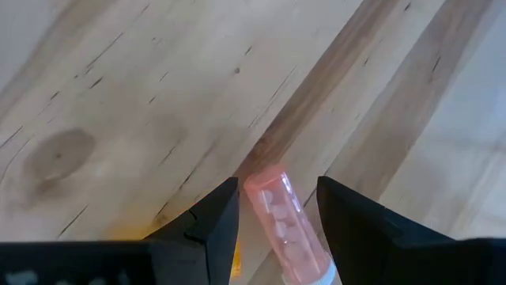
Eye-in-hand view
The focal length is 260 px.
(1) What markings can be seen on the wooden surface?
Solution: It has light and brown bands of grain with small dark streaks and a round knot on the left.
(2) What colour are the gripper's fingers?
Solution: Black
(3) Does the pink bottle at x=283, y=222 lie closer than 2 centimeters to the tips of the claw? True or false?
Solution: false
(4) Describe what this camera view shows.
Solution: A gripper with two fingers reaches in from the bottom edge over a wooden surface. A slim object lies between the fingers, and part of another object shows behind the left finger. The rest of the surface in view is mostly clear.
